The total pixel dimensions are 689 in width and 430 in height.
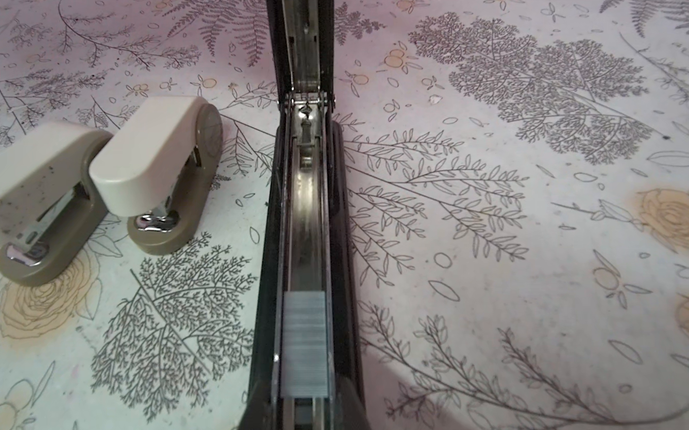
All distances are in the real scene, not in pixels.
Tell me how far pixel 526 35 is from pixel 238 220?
7.68 inches

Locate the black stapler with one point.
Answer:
(306, 224)

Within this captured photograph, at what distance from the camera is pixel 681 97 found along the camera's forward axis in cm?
18.6

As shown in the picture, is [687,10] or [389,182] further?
[687,10]

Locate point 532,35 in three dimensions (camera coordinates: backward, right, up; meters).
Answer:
(-0.215, 0.109, 0.100)

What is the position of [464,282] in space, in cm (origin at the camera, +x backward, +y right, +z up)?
(-13.4, 4.3, -2.3)

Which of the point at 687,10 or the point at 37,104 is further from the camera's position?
the point at 687,10

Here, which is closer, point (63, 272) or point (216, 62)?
point (63, 272)

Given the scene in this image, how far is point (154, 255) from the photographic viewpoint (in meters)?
0.14

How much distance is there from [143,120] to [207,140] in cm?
2.8

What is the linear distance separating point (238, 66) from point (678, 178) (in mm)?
217

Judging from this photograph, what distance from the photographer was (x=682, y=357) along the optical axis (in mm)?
123

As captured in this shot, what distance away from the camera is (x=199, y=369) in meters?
0.12

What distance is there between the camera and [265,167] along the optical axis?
0.16 m

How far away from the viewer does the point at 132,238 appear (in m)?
0.13

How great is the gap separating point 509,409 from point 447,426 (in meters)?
0.02

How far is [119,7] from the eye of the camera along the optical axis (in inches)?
9.49

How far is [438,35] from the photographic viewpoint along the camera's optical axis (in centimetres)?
21.6
